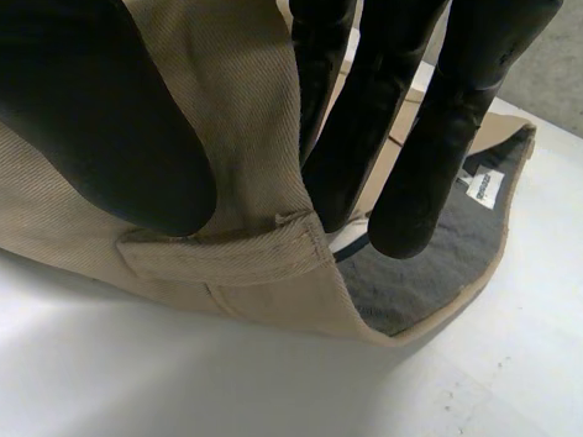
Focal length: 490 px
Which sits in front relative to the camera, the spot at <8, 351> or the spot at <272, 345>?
spot at <8, 351>
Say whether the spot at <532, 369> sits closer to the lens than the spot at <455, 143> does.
no
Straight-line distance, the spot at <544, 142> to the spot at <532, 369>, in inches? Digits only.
15.8
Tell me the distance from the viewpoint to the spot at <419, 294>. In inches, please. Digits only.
7.8
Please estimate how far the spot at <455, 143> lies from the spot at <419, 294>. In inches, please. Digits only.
3.5
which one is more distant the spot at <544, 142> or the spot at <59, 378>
spot at <544, 142>
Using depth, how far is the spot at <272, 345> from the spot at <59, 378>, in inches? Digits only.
2.4
